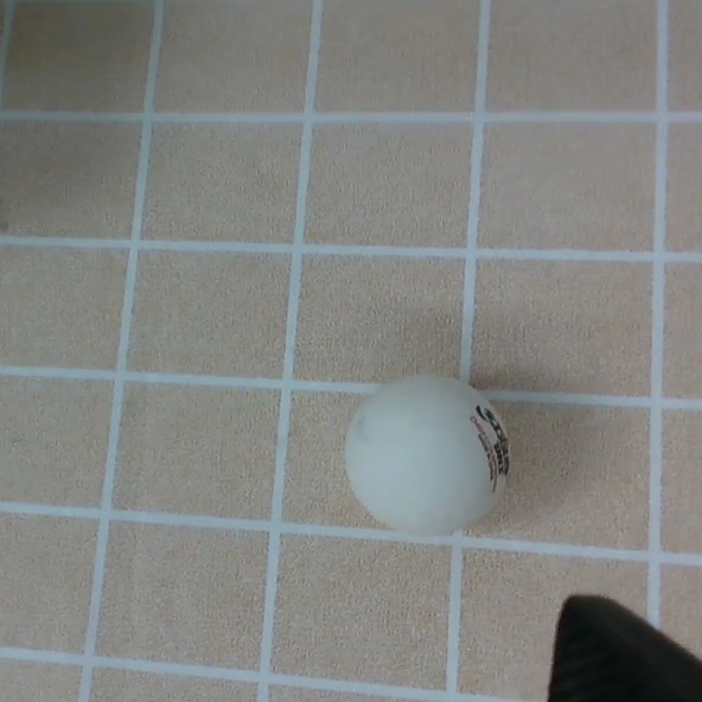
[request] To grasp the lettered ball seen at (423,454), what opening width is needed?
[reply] 38 millimeters
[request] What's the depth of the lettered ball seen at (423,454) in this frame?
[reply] 248 millimeters
